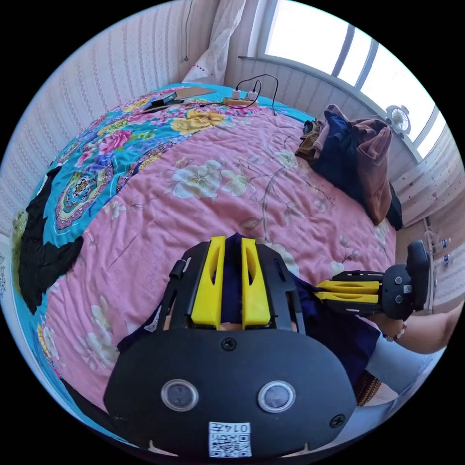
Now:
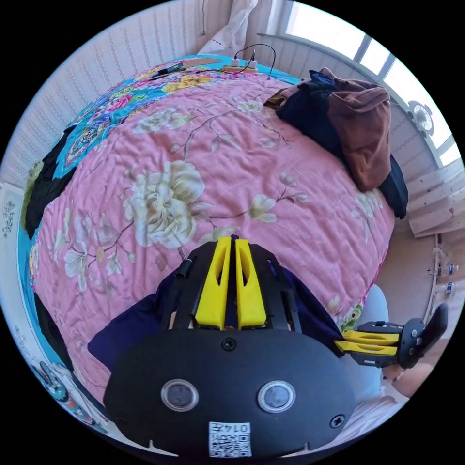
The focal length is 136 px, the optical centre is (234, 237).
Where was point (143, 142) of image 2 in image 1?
[201, 213]
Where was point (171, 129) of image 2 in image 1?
[234, 196]
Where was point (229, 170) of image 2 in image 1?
[310, 245]
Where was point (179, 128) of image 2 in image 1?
[245, 195]
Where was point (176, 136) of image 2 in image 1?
[249, 208]
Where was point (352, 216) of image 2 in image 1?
[377, 251]
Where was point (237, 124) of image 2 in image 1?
[293, 187]
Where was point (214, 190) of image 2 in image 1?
[307, 268]
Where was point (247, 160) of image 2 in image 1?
[317, 230]
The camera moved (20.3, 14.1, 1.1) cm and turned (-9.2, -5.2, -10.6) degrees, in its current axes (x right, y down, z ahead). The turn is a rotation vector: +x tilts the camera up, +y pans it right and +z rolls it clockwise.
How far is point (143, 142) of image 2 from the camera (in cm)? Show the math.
In image 1: (201, 213)
Lens distortion: too large to triangulate
Estimated depth ≈ 24.9 cm
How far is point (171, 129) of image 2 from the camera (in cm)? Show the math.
In image 1: (234, 196)
Lens distortion: too large to triangulate
Estimated depth ≈ 25.6 cm
